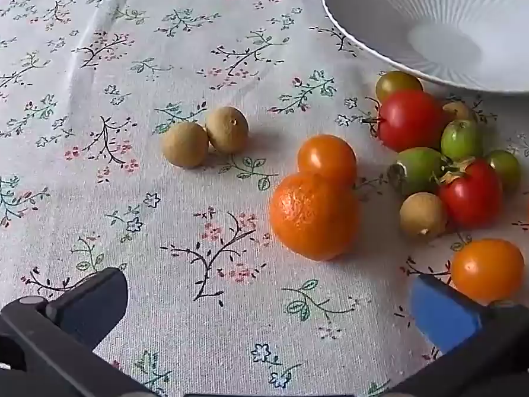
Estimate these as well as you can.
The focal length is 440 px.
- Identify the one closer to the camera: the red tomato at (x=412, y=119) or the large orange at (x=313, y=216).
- the large orange
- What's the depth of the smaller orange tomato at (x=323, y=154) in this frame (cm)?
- about 22.7 centimeters
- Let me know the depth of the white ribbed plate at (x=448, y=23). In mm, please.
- about 355 millimeters
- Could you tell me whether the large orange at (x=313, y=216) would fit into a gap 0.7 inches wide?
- no
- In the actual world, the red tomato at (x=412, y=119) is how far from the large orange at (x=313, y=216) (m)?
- about 0.097 meters
